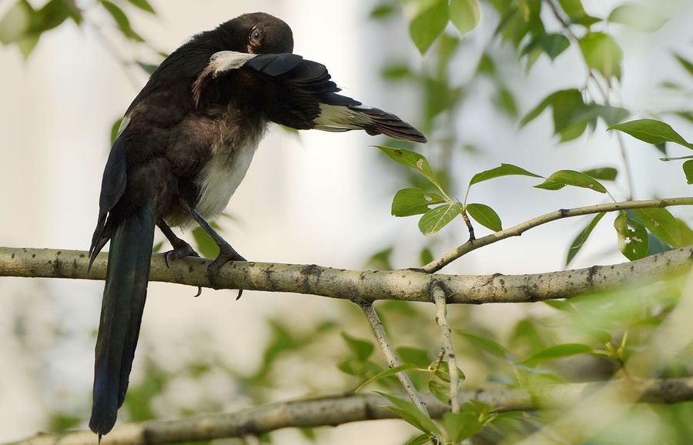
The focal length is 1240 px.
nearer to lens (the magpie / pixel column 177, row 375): the magpie
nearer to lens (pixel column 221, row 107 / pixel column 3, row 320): pixel column 221, row 107
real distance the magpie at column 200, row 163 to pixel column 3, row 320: 475 millimetres
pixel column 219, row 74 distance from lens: 1022 millimetres
